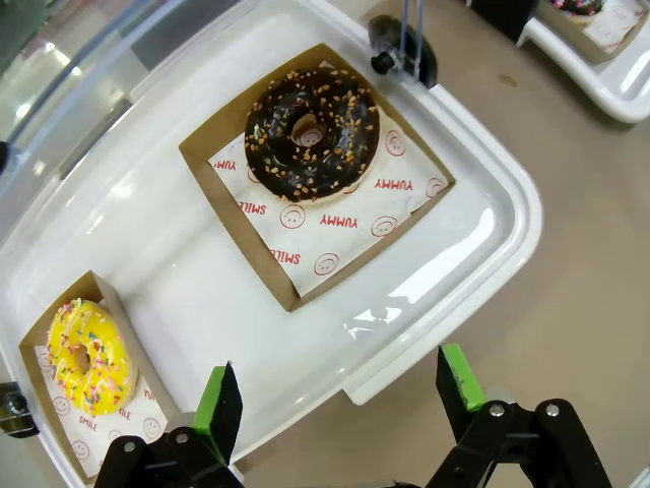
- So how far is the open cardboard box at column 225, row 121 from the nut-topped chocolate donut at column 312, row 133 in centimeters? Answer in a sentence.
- The segment joining the open cardboard box at column 225, row 121 and the nut-topped chocolate donut at column 312, row 133 has a length of 6.4 centimeters.
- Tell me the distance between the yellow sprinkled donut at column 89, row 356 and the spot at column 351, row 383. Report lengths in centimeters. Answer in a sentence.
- The distance separating the yellow sprinkled donut at column 89, row 356 and the spot at column 351, row 383 is roughly 20.3 centimeters.
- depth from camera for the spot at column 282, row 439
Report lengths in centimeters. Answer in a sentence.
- Seen from the camera, the spot at column 282, row 439 lies at a depth of 24.0 centimeters.
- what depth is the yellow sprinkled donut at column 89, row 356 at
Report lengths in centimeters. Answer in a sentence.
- The yellow sprinkled donut at column 89, row 356 is at a depth of 24.0 centimeters.
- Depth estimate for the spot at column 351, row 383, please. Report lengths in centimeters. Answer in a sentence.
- The spot at column 351, row 383 lies at roughly 21.6 centimeters from the camera.
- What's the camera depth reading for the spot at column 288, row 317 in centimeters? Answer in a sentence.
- The spot at column 288, row 317 lies at roughly 24.6 centimeters from the camera.
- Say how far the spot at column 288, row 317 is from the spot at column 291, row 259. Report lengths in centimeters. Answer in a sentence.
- The straight-line distance between the spot at column 288, row 317 and the spot at column 291, row 259 is 3.9 centimeters.
